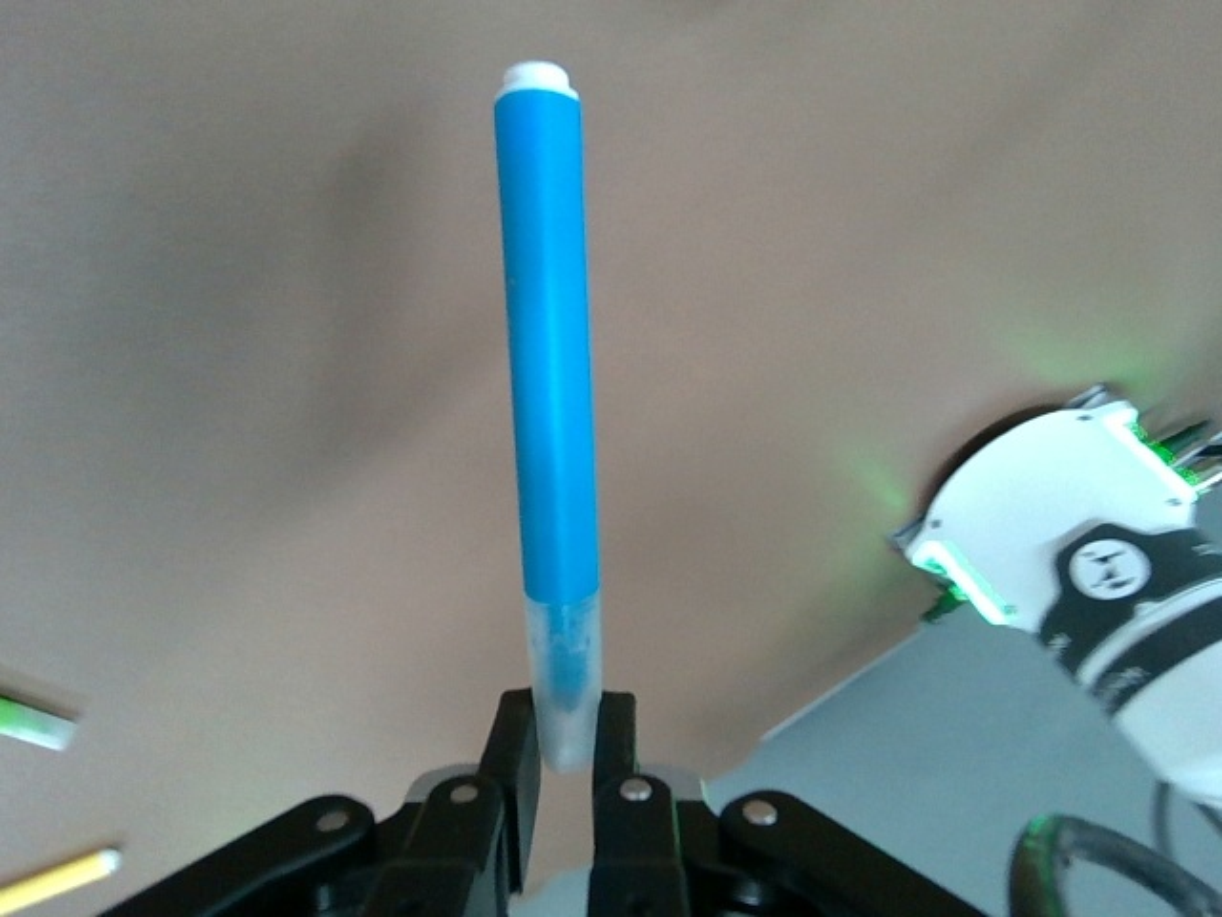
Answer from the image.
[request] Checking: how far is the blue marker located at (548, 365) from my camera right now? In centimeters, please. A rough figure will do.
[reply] 13
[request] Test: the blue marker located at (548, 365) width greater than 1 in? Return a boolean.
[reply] false
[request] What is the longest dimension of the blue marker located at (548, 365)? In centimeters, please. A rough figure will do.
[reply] 13
